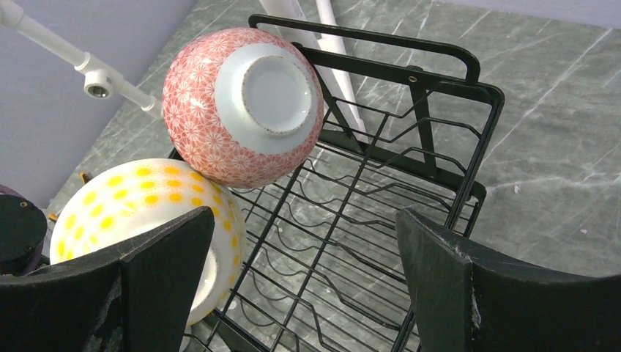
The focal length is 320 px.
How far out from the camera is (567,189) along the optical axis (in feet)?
1.20

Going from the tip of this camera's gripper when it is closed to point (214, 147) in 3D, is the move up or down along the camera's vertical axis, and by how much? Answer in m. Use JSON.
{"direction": "up", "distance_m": 0.035}

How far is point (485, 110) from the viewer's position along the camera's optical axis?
42.9cm

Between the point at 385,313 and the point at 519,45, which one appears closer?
the point at 385,313

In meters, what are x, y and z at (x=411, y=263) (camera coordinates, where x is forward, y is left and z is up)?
(0.124, -0.037, -0.035)

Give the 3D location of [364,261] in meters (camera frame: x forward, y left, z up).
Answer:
(0.412, -0.062, -0.113)

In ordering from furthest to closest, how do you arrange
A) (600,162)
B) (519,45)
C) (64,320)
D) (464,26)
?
(464,26)
(519,45)
(600,162)
(64,320)

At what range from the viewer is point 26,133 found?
24.16 inches

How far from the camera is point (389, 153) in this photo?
385 mm

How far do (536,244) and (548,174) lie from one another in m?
0.09

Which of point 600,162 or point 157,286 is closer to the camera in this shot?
point 157,286

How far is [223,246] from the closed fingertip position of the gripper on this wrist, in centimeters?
7.4

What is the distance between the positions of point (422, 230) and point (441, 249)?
0.02m

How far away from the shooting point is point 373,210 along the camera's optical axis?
0.43m

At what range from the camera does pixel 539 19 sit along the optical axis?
448 mm

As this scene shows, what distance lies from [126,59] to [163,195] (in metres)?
0.67

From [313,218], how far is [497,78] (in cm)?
32.5

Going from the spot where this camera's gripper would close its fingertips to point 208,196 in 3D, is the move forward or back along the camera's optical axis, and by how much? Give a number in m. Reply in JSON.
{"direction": "forward", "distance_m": 0.053}

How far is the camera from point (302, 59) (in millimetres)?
218

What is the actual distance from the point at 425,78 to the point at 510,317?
0.17m

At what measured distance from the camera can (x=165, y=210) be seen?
0.18 m

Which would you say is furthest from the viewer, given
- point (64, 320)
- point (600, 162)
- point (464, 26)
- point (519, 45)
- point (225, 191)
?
point (464, 26)

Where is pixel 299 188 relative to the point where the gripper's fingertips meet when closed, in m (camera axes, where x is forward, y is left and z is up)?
(0.331, 0.020, -0.003)

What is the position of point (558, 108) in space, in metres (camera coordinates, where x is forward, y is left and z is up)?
(0.399, -0.307, 0.084)

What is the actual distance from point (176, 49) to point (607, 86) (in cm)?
77.4

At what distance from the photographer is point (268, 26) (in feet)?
0.81

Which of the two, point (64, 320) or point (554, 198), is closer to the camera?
point (64, 320)
